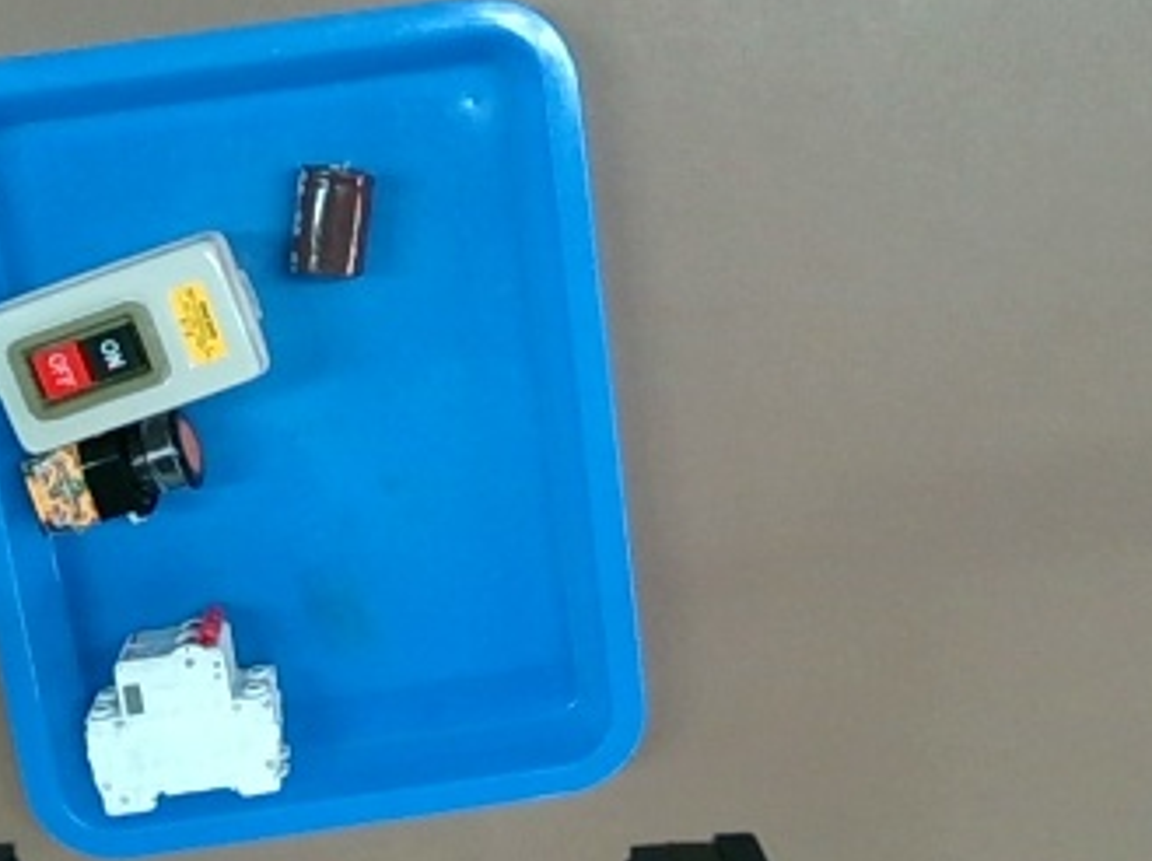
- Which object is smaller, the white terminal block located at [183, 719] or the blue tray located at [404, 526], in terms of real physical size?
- the white terminal block
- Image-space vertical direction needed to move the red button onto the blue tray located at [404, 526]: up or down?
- down
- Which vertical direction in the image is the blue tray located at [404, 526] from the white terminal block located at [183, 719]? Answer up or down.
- up
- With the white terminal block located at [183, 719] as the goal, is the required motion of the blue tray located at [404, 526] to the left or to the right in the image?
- left
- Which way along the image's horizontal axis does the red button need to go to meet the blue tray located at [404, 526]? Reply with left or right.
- right
